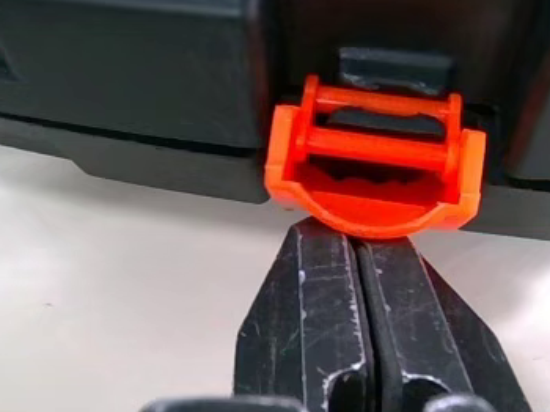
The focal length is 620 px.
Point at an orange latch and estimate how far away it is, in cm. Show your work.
Position in the image: (371, 183)
Opposite edges: (269, 148), (482, 174)
Apparent size = sqrt((482 - 269)^2 + (174 - 148)^2) = 215 px
Physical size: about 2.6 cm
Depth = focal length * physical size / apparent size = 620 * 2.6 / 215 = 7.5 cm
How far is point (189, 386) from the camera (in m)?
0.125
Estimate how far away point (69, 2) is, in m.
0.068
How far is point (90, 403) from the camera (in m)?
0.126
